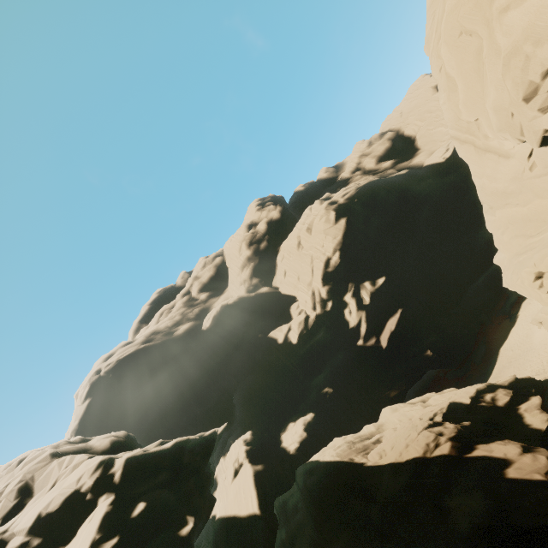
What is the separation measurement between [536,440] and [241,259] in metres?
66.3

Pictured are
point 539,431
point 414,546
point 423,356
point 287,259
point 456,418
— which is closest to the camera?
point 414,546

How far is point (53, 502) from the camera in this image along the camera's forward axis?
1390 cm

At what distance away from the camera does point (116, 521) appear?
1137 cm

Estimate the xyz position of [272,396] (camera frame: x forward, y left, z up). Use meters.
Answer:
(47.38, 0.22, -21.24)

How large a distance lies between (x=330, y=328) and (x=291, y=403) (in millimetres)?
15636

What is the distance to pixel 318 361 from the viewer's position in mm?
50656

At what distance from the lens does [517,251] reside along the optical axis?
2298 cm

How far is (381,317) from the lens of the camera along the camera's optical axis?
160 ft

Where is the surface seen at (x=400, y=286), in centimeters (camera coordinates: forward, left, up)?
(4816, -2220, -218)

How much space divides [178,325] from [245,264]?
2537 cm

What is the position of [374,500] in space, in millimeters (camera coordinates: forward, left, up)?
(15539, -5706, -12844)

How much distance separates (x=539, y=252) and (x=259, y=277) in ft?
184

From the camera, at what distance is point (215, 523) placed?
3466cm

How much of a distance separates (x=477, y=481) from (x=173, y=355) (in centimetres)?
6354

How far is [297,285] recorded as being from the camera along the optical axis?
2365 inches

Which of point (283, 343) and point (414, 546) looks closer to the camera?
point (414, 546)

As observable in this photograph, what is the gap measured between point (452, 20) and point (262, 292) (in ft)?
183

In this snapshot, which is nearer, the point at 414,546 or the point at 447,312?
the point at 414,546

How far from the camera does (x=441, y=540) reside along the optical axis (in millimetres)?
12250

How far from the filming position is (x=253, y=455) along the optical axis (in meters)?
39.1

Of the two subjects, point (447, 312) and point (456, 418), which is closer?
point (456, 418)

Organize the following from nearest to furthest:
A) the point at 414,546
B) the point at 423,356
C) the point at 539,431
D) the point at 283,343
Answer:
the point at 414,546 < the point at 539,431 < the point at 423,356 < the point at 283,343
